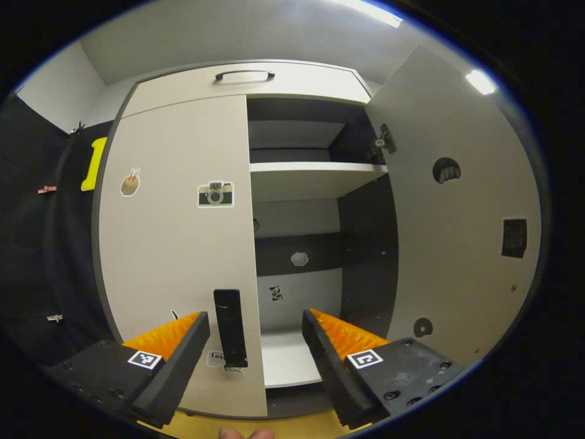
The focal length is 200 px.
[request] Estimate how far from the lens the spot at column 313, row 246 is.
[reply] Roughly 59.1 cm.
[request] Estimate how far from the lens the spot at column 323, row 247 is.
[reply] Roughly 59.8 cm.
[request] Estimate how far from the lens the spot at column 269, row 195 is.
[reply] Roughly 46.6 cm.
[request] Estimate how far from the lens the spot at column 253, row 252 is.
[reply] Roughly 24.7 cm.
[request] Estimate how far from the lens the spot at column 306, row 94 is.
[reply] Roughly 29.8 cm.
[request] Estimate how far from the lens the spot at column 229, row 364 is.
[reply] Roughly 19.0 cm.
